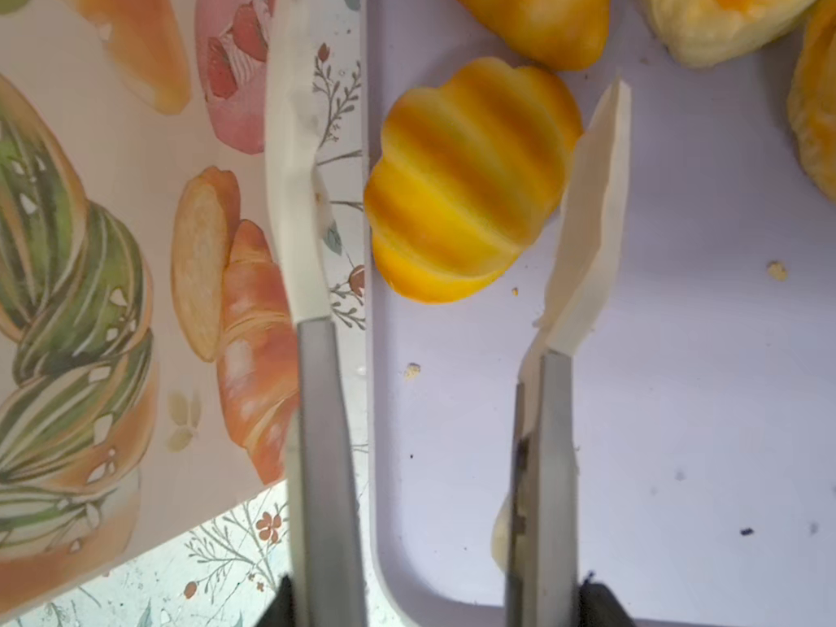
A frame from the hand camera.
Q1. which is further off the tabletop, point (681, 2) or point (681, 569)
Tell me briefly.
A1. The one that's higher is point (681, 2).

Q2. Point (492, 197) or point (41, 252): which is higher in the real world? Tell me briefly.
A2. The one that's higher is point (41, 252).

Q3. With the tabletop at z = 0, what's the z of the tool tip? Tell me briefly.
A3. The fingertips are 12.7 cm off the tabletop.

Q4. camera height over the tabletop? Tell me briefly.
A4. The camera is 22.1 cm above the tabletop.

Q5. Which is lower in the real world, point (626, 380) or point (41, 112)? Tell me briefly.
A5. Of point (626, 380) and point (41, 112), point (626, 380) is lower.

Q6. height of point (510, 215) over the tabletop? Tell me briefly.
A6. Measured up from the tabletop, point (510, 215) is at 3.6 cm.

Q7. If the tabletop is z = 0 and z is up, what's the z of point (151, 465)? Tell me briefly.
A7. Measured up from the tabletop, point (151, 465) is at 9.4 cm.

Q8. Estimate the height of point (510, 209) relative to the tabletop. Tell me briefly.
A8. Measured up from the tabletop, point (510, 209) is at 3.7 cm.

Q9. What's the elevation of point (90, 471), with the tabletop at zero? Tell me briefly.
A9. Point (90, 471) is 11.4 cm above the tabletop.

